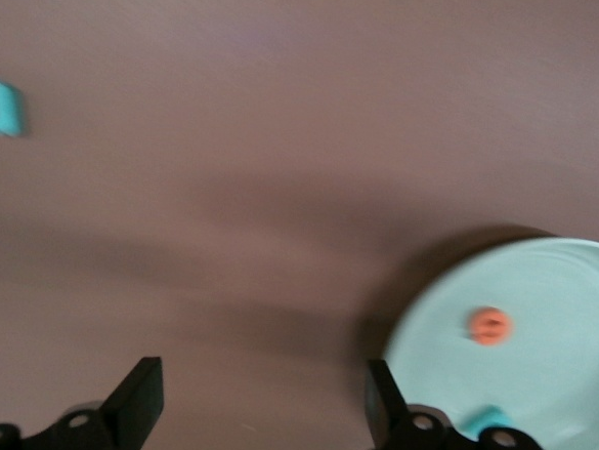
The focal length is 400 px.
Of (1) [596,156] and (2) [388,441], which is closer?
(2) [388,441]

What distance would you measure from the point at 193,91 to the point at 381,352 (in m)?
0.209

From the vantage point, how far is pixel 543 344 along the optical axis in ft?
0.920

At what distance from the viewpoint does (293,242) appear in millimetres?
248

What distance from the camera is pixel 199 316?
26.0cm

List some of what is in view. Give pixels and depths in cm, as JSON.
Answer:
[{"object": "green plate", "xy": [557, 288], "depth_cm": 26.5}, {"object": "orange letter", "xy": [489, 326], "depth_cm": 26.7}]

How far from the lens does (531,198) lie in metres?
0.251

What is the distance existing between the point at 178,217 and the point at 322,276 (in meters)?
0.097

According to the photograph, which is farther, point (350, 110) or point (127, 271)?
point (127, 271)

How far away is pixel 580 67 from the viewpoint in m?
0.228

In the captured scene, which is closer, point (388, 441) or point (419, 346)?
point (388, 441)

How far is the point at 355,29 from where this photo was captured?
0.699 feet

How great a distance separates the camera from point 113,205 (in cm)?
23.3

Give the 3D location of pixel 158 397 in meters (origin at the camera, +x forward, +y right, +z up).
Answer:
(0.147, -0.053, -0.065)

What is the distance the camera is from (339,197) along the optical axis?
0.242 metres

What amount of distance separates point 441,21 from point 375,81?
1.84 inches

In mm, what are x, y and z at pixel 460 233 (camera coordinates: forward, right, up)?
(254, 103, -5)

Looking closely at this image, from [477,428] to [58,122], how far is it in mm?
350
